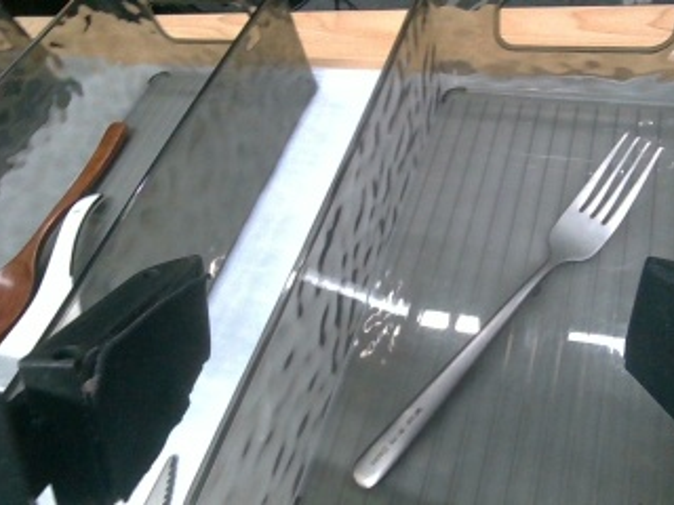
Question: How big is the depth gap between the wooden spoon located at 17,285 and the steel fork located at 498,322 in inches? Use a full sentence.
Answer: Along the depth axis, the wooden spoon located at 17,285 lies beyond the steel fork located at 498,322 by 3.0 inches.

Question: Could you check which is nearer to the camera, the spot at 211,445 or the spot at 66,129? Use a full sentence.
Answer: In the depth comparison of the spot at 211,445 and the spot at 66,129, the closer one is the spot at 211,445.

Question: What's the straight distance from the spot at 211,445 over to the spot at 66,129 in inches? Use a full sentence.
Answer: The real-world distance between the spot at 211,445 and the spot at 66,129 is approximately 11.0 inches.

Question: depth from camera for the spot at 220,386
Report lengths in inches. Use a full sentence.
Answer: The estimated depth of the spot at 220,386 from the camera is 8.9 inches.

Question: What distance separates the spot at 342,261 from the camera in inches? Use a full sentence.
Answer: Seen from the camera, the spot at 342,261 lies at a depth of 7.3 inches.

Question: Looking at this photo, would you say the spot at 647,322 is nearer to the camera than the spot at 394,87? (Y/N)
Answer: Y

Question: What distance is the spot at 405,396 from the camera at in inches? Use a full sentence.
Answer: The distance between the camera and the spot at 405,396 comes out to 7.7 inches.

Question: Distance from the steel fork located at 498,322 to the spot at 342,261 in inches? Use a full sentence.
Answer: Measured in 3D, the distance from the spot at 342,261 to the steel fork located at 498,322 is 3.0 inches.

